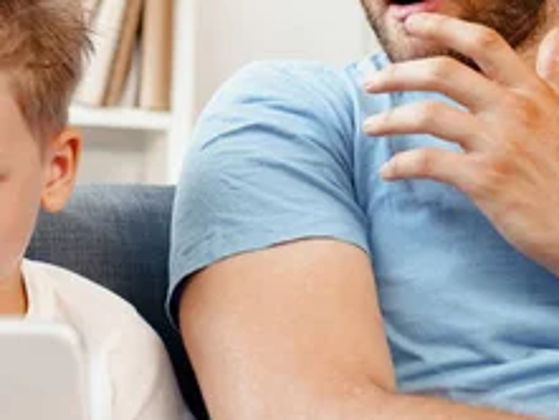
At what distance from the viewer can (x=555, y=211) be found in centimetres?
105

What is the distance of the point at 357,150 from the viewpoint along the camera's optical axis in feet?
3.96

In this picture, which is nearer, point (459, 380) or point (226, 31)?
point (459, 380)

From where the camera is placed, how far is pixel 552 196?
1.05 m

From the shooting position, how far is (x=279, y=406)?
38.2 inches

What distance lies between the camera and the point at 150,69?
276cm

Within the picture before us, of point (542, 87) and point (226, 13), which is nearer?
point (542, 87)

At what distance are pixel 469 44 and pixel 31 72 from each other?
1.11ft

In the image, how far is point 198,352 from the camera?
1063 millimetres

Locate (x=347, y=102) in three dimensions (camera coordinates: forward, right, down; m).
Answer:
(1.24, 0.06, -0.09)

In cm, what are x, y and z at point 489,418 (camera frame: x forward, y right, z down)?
(94, 13, 13)

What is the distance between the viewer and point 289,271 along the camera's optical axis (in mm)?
1052

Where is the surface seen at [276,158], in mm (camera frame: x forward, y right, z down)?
(1130, -2, -41)

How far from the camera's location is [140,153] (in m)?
3.04

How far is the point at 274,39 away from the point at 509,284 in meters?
2.05

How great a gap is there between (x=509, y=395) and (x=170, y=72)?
180 centimetres

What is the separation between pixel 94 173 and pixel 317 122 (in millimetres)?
1868

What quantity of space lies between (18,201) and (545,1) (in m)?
0.63

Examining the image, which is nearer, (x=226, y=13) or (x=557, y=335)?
(x=557, y=335)

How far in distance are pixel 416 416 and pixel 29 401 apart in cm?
29

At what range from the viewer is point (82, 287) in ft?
3.83
